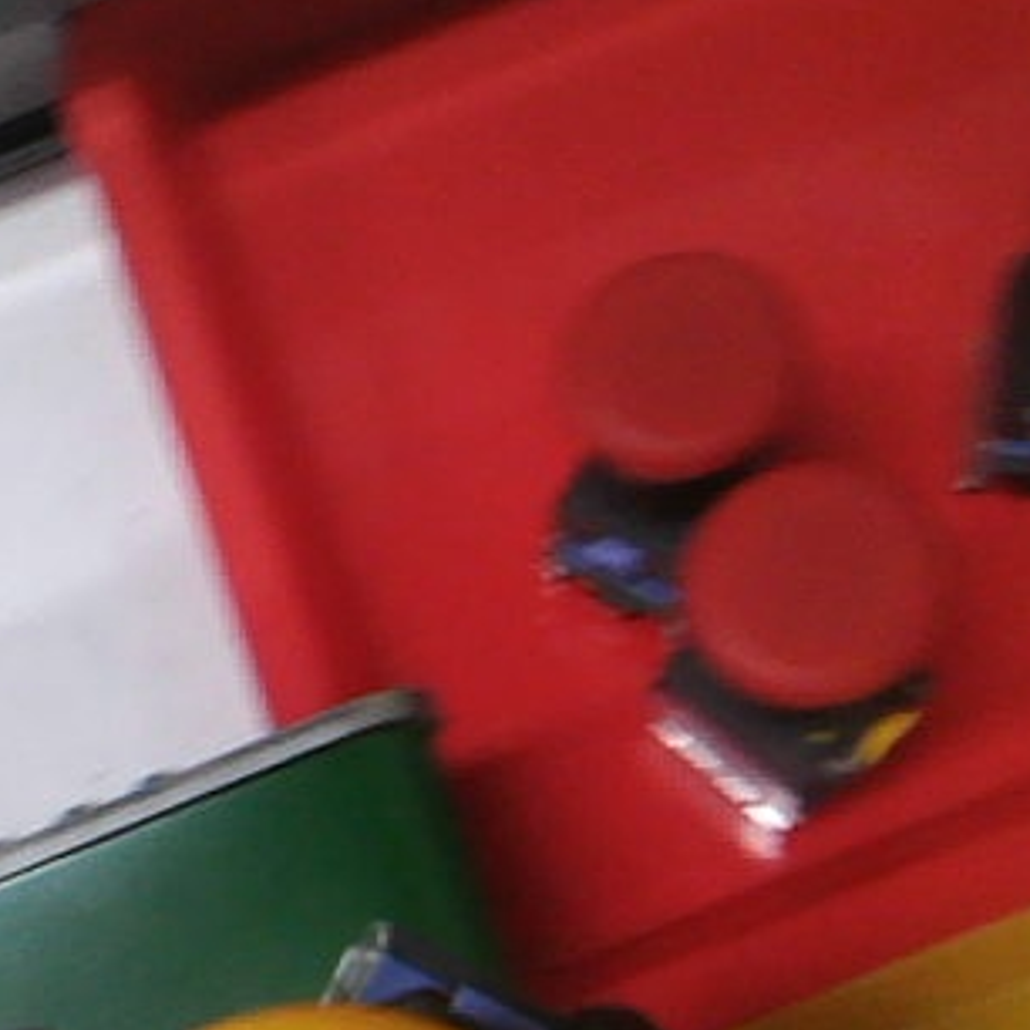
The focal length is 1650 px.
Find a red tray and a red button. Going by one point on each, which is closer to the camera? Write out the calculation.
Red tray: pixel (375, 156), depth ~ 37.1 cm
Red button: pixel (809, 570), depth ~ 24.9 cm
Comparison: 24.9 < 37.1
Closer: red button
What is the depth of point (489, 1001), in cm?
10.7
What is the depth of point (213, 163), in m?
0.374
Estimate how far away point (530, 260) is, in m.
0.358
